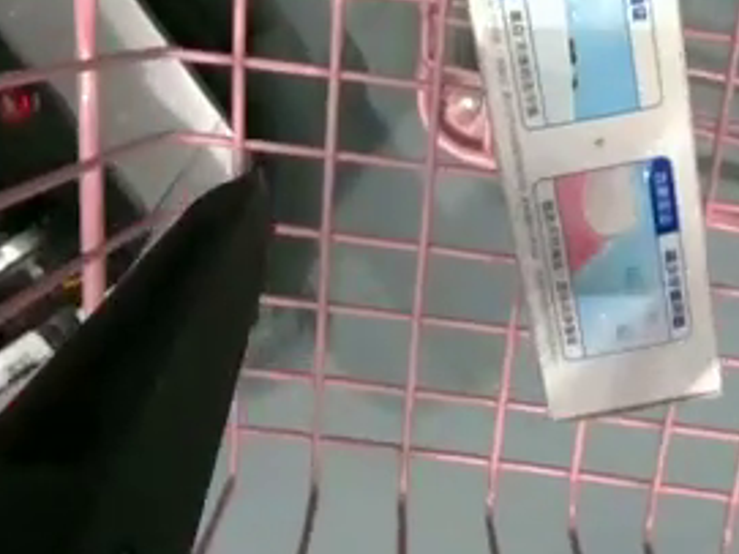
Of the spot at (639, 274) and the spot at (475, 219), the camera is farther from the spot at (475, 219).
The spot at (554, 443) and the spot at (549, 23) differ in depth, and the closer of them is the spot at (549, 23).
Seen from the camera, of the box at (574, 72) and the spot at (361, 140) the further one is the spot at (361, 140).
